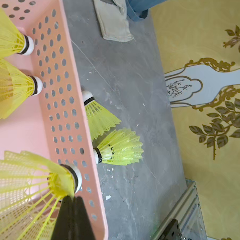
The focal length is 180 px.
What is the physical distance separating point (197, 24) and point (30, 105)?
0.62m

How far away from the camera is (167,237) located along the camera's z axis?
499 millimetres

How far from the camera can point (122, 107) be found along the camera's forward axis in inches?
16.82

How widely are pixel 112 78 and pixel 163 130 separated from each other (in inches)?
10.12

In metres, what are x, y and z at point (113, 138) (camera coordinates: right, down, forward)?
(-0.015, 0.030, 0.334)

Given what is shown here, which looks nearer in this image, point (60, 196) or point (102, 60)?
point (60, 196)

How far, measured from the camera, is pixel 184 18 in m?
0.67

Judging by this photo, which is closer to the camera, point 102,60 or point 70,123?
point 70,123

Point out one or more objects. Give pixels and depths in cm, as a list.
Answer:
- storage box (61, 105): 21.9 cm

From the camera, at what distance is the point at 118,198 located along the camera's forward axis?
377 millimetres

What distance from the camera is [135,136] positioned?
14.05 inches

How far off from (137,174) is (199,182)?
37.6 centimetres

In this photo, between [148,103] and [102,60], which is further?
[148,103]

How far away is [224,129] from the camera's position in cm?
67.4

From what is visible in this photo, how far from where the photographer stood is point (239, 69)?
628 millimetres

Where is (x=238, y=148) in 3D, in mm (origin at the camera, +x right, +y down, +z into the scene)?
(336, 76, 665)

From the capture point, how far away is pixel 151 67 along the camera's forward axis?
0.59m

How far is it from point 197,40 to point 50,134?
0.60 meters
